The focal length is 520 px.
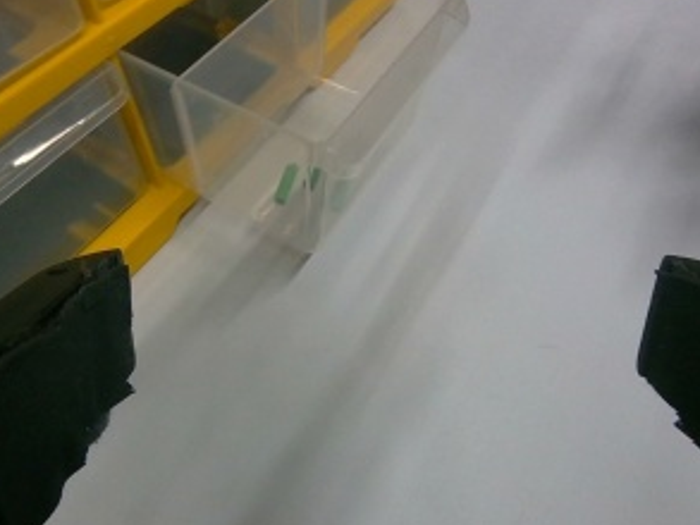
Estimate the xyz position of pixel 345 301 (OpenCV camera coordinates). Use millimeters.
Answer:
(-3, 20, 269)

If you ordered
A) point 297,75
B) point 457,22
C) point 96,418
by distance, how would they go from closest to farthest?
point 96,418, point 457,22, point 297,75

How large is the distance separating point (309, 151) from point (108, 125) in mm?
96

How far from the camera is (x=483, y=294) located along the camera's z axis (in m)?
0.28

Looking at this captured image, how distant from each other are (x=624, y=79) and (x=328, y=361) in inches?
11.88

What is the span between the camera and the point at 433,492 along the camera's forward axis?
0.744ft

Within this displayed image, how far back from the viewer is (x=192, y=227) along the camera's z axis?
0.935 ft

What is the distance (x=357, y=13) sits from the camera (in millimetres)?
351

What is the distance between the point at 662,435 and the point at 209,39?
0.29 meters

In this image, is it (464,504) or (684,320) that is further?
(464,504)

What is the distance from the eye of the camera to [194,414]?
0.770 feet

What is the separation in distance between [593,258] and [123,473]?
0.26 meters

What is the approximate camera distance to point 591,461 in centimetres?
23.9

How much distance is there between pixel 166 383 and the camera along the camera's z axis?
0.24m

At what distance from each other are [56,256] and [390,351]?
16.3 cm

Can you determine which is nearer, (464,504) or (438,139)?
(464,504)

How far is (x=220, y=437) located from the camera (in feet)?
0.76

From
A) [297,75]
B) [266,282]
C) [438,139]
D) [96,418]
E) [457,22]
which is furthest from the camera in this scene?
[438,139]

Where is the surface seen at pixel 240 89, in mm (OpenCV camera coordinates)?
(-53, -84, 248)

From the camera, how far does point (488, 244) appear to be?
294 millimetres

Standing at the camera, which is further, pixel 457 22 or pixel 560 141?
pixel 560 141

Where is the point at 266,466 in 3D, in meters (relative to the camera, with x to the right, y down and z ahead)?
(-0.037, 0.089, 0.226)

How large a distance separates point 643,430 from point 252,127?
0.739ft
